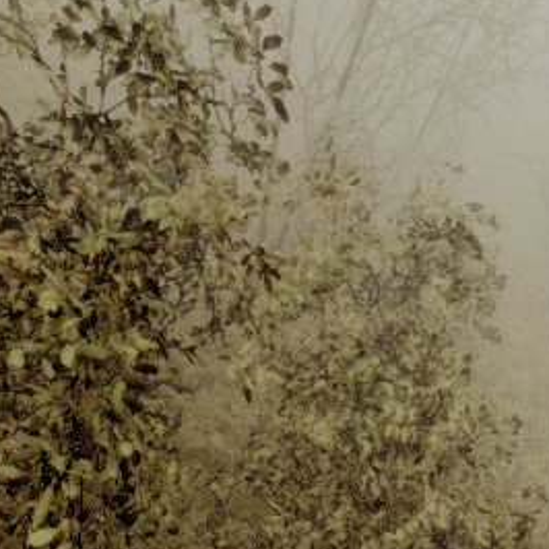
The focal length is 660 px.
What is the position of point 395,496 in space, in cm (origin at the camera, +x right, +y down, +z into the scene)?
(112, 205, 586)

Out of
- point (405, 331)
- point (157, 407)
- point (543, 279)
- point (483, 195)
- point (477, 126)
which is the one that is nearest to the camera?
point (157, 407)

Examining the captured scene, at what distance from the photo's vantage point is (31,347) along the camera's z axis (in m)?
3.46

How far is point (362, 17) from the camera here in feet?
35.1

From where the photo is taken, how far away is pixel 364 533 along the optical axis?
5.90 meters

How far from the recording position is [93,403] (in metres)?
3.91

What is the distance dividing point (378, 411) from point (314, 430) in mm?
609

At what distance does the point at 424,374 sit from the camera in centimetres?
615

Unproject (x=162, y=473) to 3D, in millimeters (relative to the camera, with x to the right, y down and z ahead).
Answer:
(-700, 1290, 4259)

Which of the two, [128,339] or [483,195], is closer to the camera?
[128,339]

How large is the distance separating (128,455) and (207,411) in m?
6.20

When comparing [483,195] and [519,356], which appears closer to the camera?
[519,356]

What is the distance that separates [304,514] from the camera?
6731 mm

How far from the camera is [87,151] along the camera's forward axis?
466 cm

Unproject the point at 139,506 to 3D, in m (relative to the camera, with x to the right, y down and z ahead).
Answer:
(-1.06, 1.88, 5.33)

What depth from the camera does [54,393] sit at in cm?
373

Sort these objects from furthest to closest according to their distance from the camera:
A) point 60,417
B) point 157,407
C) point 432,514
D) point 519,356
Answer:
point 519,356
point 432,514
point 157,407
point 60,417

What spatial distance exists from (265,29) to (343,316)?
21.9 meters

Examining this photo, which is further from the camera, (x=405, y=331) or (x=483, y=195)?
(x=483, y=195)

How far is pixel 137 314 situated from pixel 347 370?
9.49 ft

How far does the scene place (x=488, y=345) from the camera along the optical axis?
13482mm

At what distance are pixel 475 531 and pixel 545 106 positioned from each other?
33423 millimetres
